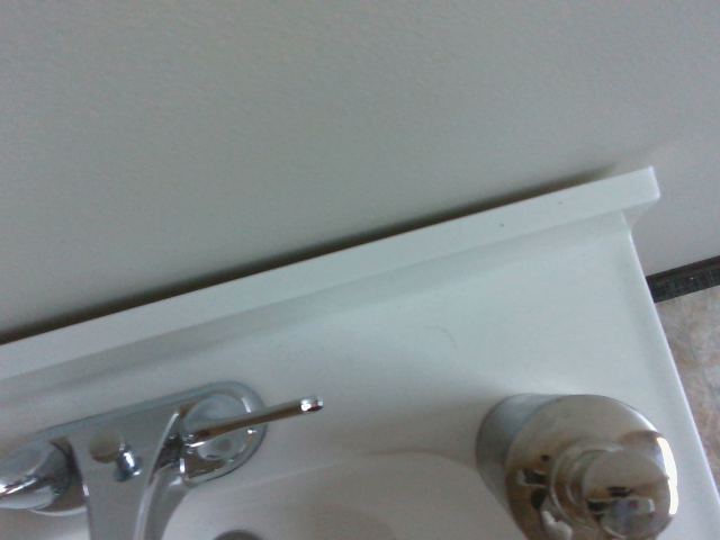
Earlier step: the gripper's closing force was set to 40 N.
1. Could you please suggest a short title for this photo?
Bathroom Sink From Above
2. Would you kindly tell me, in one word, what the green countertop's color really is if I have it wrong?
White
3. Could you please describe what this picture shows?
It shows a white sink countertop against a pale wall, seen from above, with a shiny metal faucet on the left and a rounded metallic container on the right.
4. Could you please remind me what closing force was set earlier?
40 N
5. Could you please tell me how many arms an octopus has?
An octopus has eight arms.
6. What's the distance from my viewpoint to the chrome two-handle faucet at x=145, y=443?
approximately 370 mm
